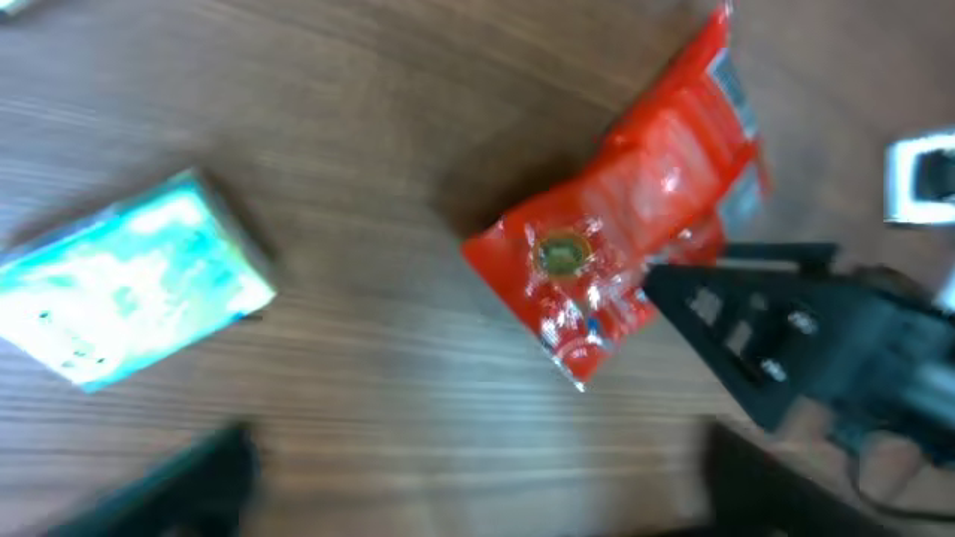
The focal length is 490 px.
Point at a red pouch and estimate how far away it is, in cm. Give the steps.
Location: (672, 187)
Endpoints: (520, 318), (748, 107)
Span in the image = sqrt((748 - 520)^2 + (318 - 107)^2) = 311 px
Actual span: about 14.6 cm
Distance from the camera = focal length * actual span / span in the image = 490 * 14.6 / 311 = 23.0 cm
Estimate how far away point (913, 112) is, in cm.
32.3
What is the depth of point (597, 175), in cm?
21.3
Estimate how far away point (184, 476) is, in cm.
6.9
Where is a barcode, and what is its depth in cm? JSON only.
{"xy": [724, 75], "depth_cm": 21.7}
